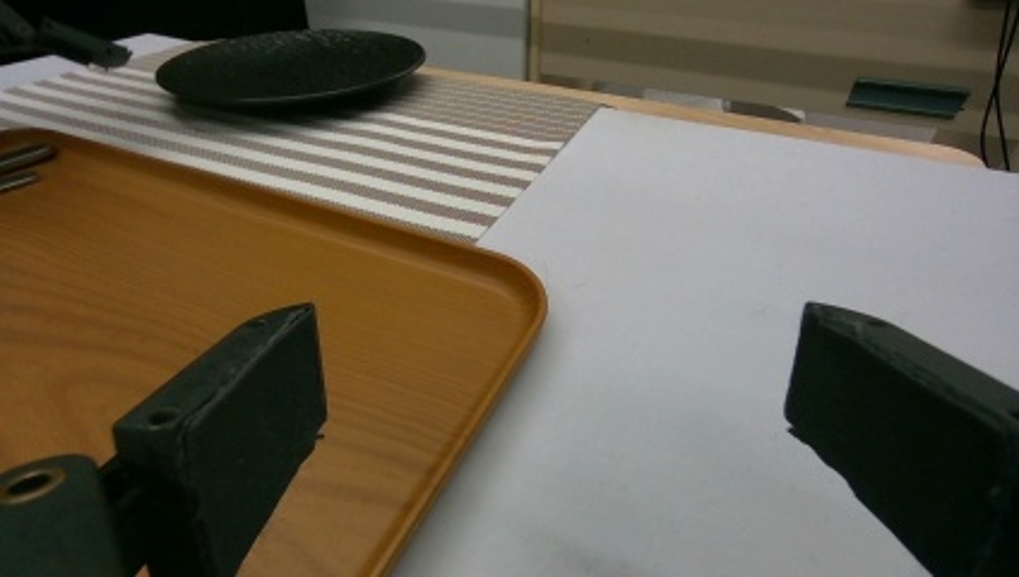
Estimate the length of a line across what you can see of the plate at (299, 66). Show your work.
True size ≈ 20.0 cm
Opposite edges: (157, 76), (423, 59)
Size in pixels = √((423 - 157)² + (76 - 59)²) = 267 px
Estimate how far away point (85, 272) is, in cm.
22.6
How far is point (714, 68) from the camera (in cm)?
129.0
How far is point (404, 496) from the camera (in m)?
0.147
